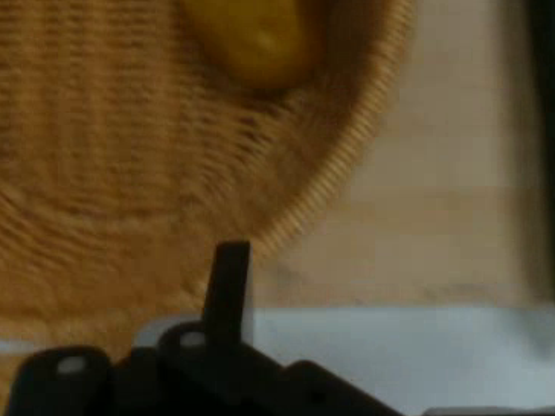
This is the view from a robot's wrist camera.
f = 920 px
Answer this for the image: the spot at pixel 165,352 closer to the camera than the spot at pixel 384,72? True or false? true
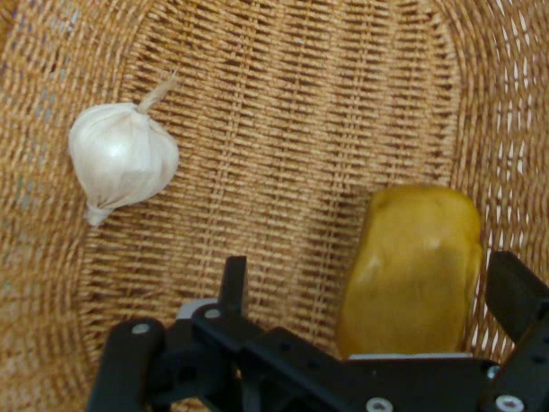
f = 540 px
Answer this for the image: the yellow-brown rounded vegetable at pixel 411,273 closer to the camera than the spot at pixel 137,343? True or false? false
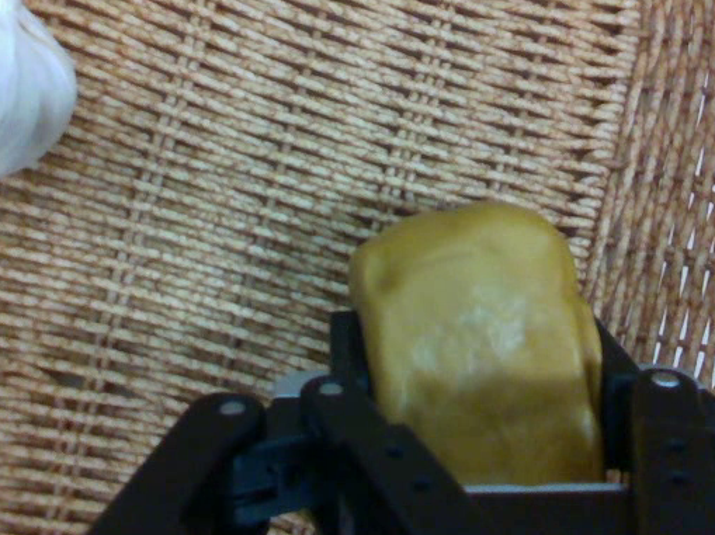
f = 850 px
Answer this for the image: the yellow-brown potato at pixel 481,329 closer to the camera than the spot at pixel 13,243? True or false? true
